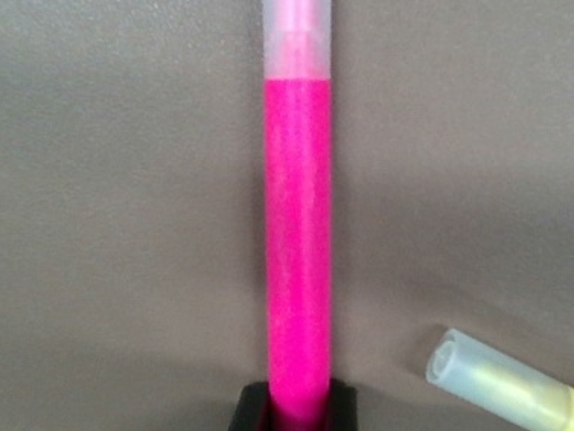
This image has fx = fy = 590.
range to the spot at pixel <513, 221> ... 144 mm.
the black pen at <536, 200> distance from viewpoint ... Not in the image.
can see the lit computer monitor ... 0.
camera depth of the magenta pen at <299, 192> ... 131 mm.
